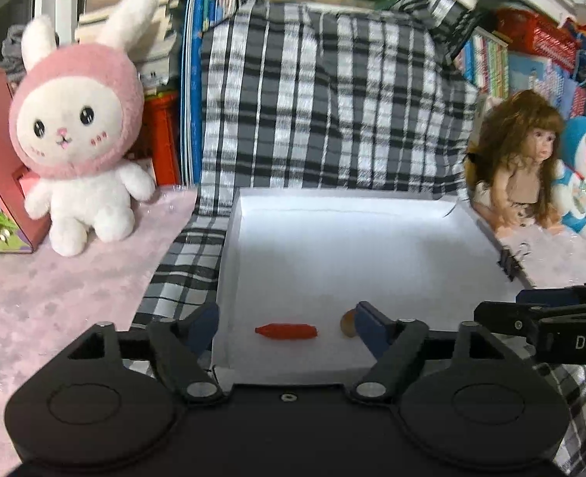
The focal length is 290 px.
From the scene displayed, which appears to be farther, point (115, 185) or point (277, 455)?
point (115, 185)

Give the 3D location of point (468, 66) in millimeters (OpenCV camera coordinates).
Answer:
(326, -315, 390)

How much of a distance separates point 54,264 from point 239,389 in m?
0.33

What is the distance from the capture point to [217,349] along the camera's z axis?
0.548 ft

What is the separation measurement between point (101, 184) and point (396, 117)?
15.17 inches

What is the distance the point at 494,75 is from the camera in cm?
39.5

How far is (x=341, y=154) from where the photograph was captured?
14.00 inches

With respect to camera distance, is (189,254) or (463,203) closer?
(189,254)

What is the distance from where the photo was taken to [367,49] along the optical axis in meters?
0.32

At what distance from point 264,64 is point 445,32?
26.8 cm

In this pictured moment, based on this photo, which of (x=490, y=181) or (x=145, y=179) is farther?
(x=490, y=181)

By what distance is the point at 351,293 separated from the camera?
0.26m

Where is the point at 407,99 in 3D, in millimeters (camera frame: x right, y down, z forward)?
(160, -192, 346)

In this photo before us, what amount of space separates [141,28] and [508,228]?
55.2cm

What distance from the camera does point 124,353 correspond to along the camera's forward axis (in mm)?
78

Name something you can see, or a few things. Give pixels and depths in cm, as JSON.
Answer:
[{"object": "black-and-white plaid cloth", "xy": [321, 108], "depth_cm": 32.5}, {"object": "white tray", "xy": [329, 209], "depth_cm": 35.5}, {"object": "pink-and-white plush rabbit", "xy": [77, 146], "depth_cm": 21.8}]

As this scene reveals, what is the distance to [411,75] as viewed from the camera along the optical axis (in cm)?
33.3

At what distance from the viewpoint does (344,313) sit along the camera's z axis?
9.34 inches
